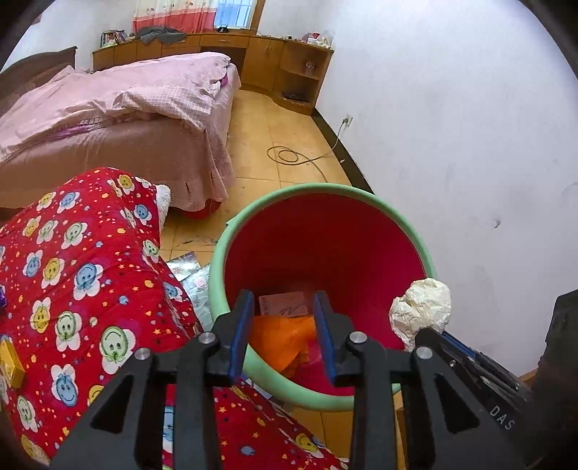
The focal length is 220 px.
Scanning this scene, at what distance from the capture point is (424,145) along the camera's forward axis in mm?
797

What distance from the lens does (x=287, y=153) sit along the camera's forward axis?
1.48m

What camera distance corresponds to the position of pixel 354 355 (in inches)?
2.81

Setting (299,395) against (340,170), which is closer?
(299,395)

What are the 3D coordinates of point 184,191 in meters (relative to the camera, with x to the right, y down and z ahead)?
(-0.369, -0.170, 0.727)

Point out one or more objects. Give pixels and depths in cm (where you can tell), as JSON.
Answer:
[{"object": "bin", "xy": [325, 188], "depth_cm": 26.4}, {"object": "orange cloth", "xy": [280, 334]}]

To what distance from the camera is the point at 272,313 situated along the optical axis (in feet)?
1.26

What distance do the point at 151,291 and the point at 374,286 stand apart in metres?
0.29

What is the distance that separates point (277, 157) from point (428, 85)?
3.408 feet

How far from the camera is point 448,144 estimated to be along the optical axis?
2.177ft

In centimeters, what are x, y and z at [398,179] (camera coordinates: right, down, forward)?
(56.0, -30.1, 98.7)

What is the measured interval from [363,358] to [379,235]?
24.1 centimetres

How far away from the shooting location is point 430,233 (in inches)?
31.34

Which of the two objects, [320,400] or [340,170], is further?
[340,170]

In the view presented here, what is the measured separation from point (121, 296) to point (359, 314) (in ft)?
1.11

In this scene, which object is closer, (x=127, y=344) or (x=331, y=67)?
(x=127, y=344)

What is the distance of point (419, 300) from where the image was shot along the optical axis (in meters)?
0.14

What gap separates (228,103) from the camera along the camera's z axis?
1.00 meters
